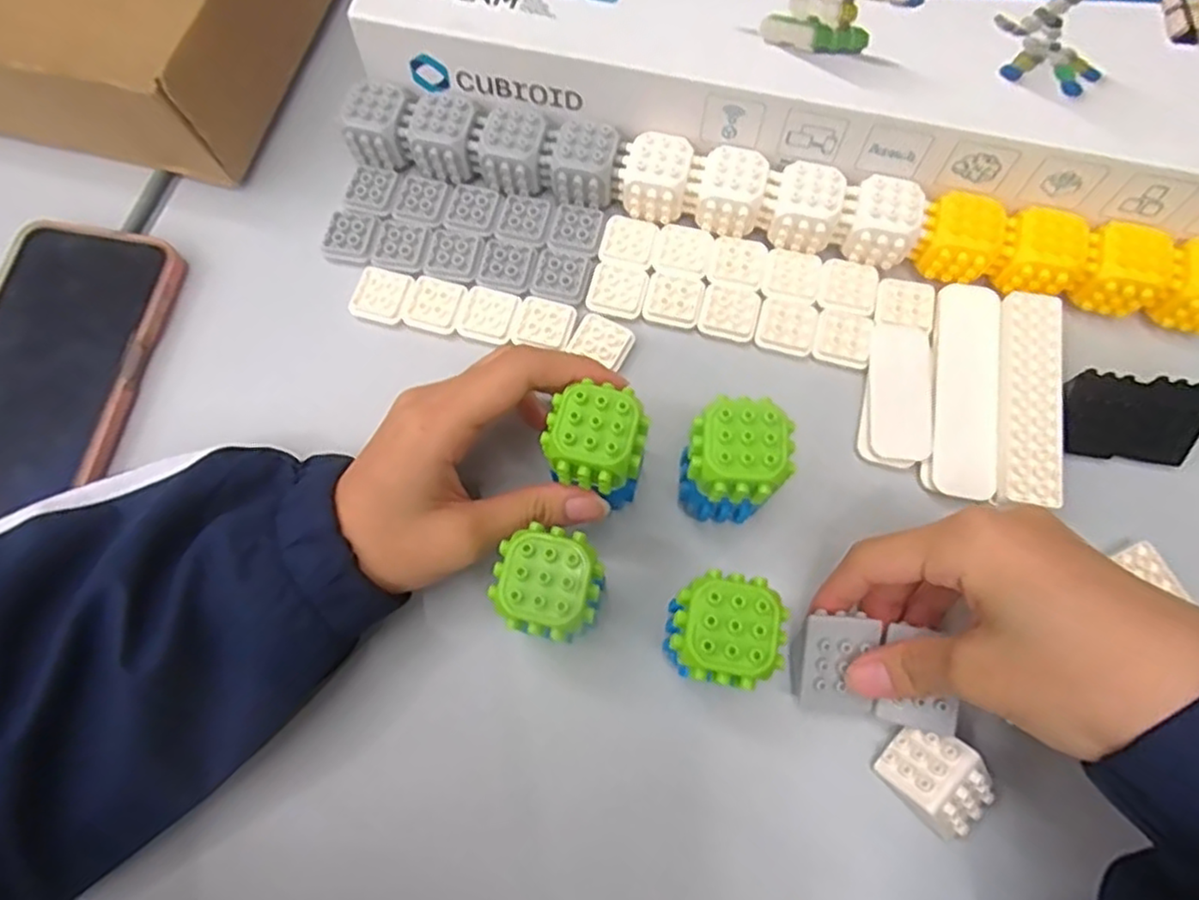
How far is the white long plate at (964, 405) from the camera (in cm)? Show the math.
Opposite edges: (969, 286), (962, 498)
Real size ≈ 9.8 cm
Size in the image = √((969 − 962)² + (498 − 286)²) = 212 px
Focal length ≈ 680 px
Distance from the camera = focal length × real size / size in the image = 680 × 9.8 / 212 = 31.4 cm
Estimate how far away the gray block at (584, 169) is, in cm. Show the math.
Opposite edges: (589, 122), (576, 204)
Real size ≈ 4.2 cm
Size in the image = √((589 − 576)² + (204 − 122)²) = 83 px
Distance from the camera = focal length × real size / size in the image = 680 × 4.2 / 83 = 34.4 cm
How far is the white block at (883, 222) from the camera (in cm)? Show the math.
Opposite edges: (905, 179), (878, 269)
Real size ≈ 4.5 cm
Size in the image = √((905 − 878)² + (269 − 179)²) = 94 px
Distance from the camera = focal length × real size / size in the image = 680 × 4.5 / 94 = 32.6 cm
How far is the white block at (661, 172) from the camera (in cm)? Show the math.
Opposite edges: (665, 133), (647, 221)
Real size ≈ 4.5 cm
Size in the image = √((665 − 647)² + (221 − 133)²) = 90 px
Distance from the camera = focal length × real size / size in the image = 680 × 4.5 / 90 = 34.0 cm
